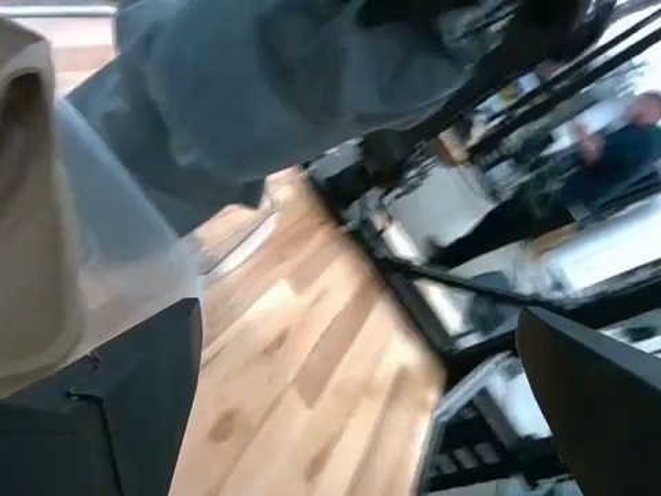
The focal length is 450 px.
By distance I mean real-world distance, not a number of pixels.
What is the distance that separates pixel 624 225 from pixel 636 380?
4397mm

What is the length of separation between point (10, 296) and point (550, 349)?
0.29 metres

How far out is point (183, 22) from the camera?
0.33 m

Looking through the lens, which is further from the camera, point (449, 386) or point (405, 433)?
point (449, 386)

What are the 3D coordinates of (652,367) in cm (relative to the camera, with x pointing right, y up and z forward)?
(5.7, -2.1, 7.7)

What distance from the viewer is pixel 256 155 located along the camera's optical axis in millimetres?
355

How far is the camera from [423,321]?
776mm

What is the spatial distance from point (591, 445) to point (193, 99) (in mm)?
331

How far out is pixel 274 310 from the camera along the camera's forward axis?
53.3cm

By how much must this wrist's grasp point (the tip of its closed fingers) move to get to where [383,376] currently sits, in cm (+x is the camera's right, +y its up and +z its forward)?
(6.3, -16.5, 52.6)

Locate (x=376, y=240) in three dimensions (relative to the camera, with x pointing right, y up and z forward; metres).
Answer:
(0.079, 0.013, 0.760)

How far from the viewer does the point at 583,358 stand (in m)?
0.09

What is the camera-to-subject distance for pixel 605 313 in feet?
2.08

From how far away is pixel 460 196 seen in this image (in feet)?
10.56

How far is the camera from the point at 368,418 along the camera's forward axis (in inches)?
22.32

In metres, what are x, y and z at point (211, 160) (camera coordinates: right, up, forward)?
(-0.097, 0.071, 0.367)

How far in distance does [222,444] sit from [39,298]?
0.21 metres

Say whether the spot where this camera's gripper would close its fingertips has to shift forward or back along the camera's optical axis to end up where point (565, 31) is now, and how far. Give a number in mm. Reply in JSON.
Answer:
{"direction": "forward", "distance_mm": 137}

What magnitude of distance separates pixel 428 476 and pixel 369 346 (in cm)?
19.8

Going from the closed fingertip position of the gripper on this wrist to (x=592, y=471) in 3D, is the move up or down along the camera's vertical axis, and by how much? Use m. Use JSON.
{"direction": "down", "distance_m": 0.024}

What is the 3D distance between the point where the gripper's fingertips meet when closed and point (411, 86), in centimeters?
24.6

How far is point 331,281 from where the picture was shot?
0.65 meters

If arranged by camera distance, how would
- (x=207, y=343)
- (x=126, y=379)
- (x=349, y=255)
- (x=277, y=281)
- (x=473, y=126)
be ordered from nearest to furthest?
(x=126, y=379) < (x=207, y=343) < (x=277, y=281) < (x=349, y=255) < (x=473, y=126)

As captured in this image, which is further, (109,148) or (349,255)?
(349,255)

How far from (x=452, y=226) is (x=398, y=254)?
254.8 cm

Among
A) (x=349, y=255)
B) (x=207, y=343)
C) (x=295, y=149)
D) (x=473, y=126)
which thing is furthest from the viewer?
(x=473, y=126)

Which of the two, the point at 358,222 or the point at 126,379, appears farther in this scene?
the point at 358,222
